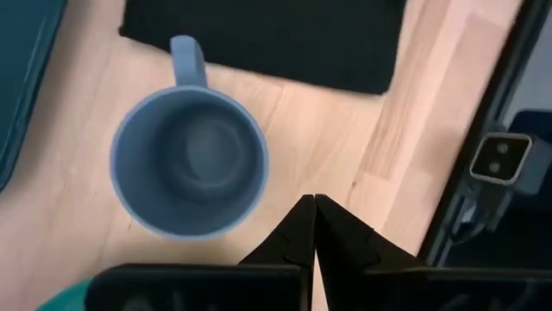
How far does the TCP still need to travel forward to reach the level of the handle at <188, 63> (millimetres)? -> Roughly 71 millimetres ahead of the tips.
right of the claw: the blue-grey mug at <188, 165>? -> No
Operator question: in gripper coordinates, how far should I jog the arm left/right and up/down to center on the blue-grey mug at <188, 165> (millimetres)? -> It's 87 millimetres to the left and 31 millimetres down.
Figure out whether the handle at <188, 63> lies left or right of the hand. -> I'm going with left.
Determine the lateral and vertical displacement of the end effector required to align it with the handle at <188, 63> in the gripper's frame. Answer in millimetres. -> In the tool frame, pointing the fingers straight at the handle at <188, 63> calls for a shift of 62 millimetres to the left and 52 millimetres up.
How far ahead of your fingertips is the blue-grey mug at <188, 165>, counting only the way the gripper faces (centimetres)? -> The blue-grey mug at <188, 165> is 12.3 centimetres ahead.
